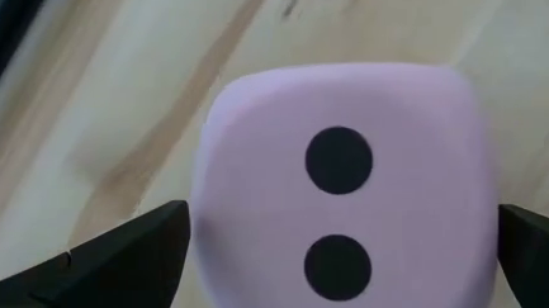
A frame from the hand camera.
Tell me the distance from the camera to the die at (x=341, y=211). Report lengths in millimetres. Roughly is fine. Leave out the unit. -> 97
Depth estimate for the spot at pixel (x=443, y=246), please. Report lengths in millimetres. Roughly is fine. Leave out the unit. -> 93
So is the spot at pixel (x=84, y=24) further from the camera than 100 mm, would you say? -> Yes.
